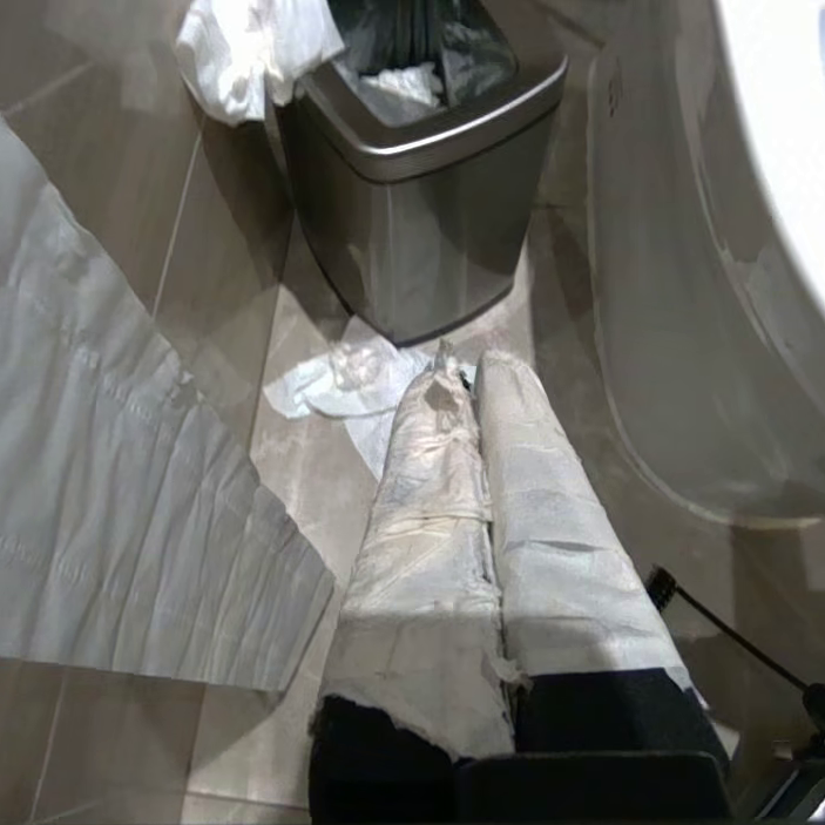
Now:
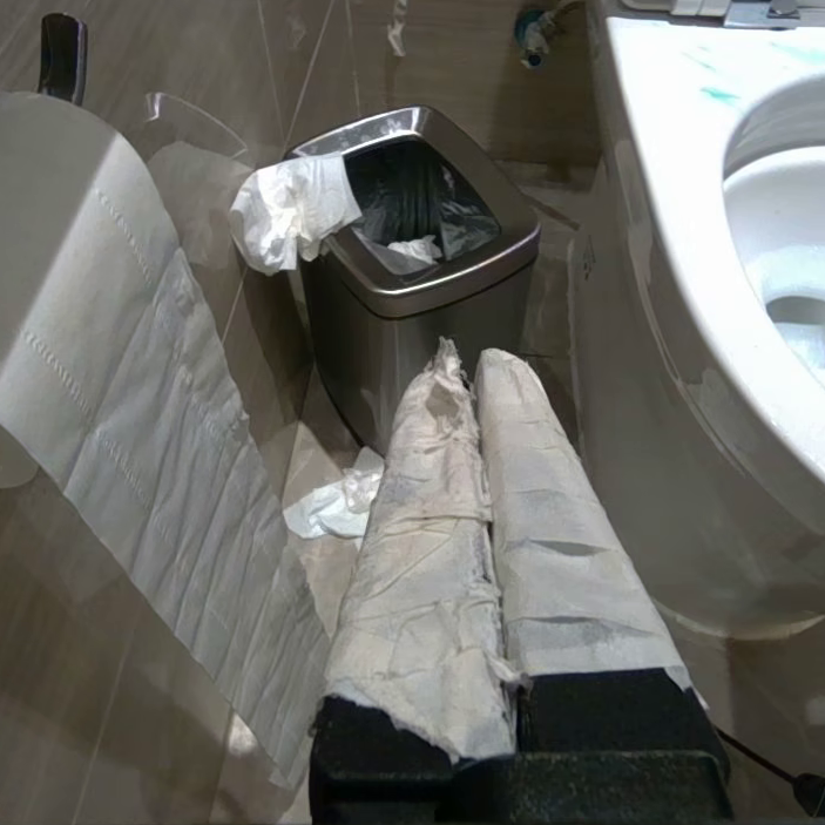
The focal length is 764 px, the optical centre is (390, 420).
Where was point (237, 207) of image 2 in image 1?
[186, 38]
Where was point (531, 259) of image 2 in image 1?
[554, 104]
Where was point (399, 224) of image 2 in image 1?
[392, 49]
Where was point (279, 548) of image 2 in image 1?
[250, 496]
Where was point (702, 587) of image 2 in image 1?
[721, 478]
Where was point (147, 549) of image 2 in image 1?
[51, 611]
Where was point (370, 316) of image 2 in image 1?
[356, 178]
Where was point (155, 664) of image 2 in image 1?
hidden
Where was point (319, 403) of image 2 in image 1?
[302, 262]
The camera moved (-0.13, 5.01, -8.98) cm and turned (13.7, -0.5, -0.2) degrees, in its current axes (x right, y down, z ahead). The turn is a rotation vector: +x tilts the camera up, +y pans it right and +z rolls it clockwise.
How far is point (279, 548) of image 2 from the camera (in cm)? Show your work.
Same point in image 1: (250, 496)
Lens distortion: small
With the camera's turn undone = (250, 496) rotated by (-13.7, 0.5, 0.2) degrees = (249, 688)
Disparity in y = 688 - 548 = 140 px
Pixels from centre = 688 - 420 = 268 px
Depth = (focal length * move down - pixels from centre * move ahead) / disparity = (764 * 5.01 - 268 * (-8.98)) / 140 = (3827.64 - (-2406.64)) / 140 = 6234.28 / 140 = 44.5 cm
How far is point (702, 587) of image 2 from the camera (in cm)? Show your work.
Same point in image 1: (721, 478)
Lens distortion: small
With the camera's turn undone = (721, 478) rotated by (-13.7, 0.5, 0.2) degrees = (745, 671)
Disparity in y = 671 - 587 = 84 px
Pixels from centre = 671 - 420 = 251 px
Depth = (focal length * move down - pixels from centre * move ahead) / disparity = (764 * 5.01 - 251 * (-8.98)) / 84 = (3827.64 - (-2253.98)) / 84 = 6081.62 / 84 = 72.4 cm
